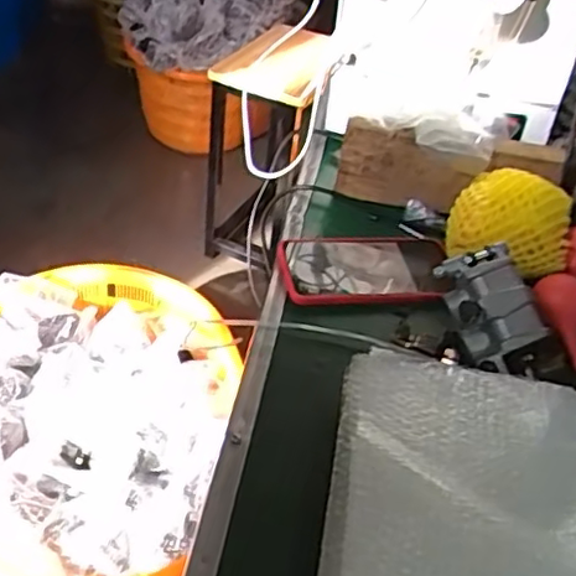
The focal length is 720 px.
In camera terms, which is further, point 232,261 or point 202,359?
point 232,261

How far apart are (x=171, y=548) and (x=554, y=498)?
638 mm

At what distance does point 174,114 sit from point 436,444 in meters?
1.753

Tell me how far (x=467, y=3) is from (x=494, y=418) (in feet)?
1.338

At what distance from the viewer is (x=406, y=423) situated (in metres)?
0.493

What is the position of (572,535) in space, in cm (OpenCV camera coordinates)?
(16.3, 14.2, 42.9)

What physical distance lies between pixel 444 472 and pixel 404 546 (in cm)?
6.2

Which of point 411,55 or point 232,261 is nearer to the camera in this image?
point 411,55

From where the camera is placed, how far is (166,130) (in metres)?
2.141

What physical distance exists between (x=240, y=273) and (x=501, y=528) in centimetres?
131.0

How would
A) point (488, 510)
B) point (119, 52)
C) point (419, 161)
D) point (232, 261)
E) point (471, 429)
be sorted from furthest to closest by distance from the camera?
point (119, 52)
point (232, 261)
point (419, 161)
point (471, 429)
point (488, 510)

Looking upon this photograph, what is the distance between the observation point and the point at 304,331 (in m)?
0.598

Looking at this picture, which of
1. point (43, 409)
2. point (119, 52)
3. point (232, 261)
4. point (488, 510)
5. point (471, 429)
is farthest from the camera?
point (119, 52)

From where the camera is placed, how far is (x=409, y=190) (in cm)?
72.2

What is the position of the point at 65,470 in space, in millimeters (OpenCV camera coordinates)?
(-310, 253, 994)

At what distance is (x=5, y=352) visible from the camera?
115.1 cm

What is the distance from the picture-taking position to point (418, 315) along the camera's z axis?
24.55 inches

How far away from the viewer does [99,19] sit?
7.880ft

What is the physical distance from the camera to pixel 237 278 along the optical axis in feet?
5.615

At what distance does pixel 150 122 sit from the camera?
218.0 centimetres

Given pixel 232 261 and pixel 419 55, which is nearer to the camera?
pixel 419 55

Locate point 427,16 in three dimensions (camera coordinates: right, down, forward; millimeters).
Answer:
(137, -267, 706)

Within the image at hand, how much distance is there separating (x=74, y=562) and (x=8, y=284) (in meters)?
0.493
